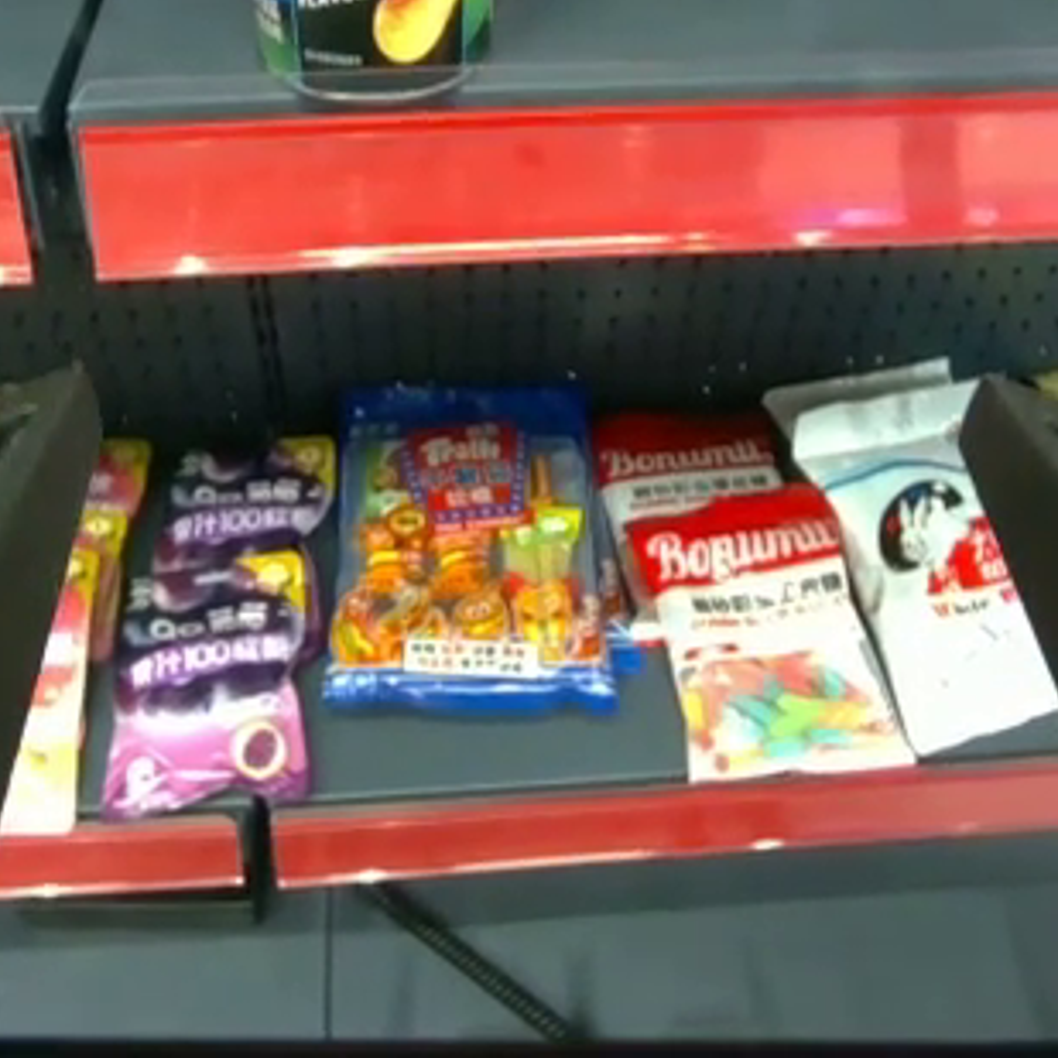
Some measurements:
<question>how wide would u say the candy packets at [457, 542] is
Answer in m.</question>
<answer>Just about 0.152 m.</answer>
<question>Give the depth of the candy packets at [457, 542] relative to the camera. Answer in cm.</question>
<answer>Approximately 67.5 cm.</answer>
